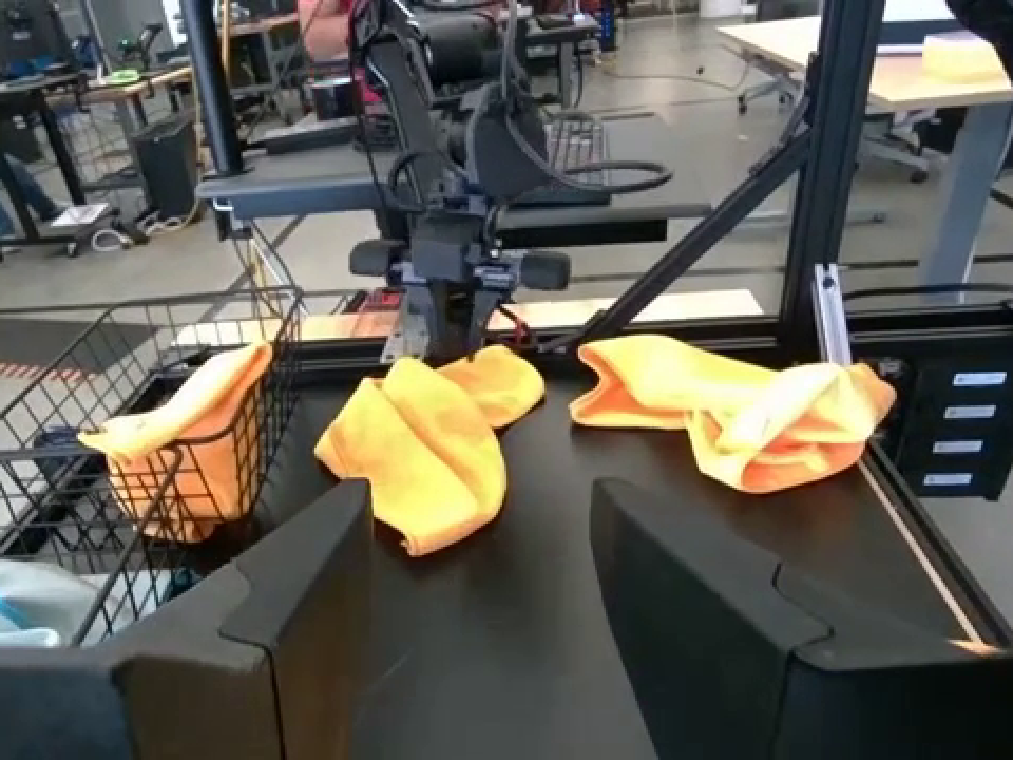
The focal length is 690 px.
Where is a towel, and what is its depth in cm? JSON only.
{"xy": [207, 499], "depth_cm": 54.7}
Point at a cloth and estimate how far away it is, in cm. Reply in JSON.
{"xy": [779, 425], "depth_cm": 53.7}
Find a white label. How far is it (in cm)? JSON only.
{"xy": [967, 378], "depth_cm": 69.2}
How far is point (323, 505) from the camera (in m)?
0.09
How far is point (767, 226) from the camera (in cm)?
340.8
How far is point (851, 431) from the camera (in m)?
0.55
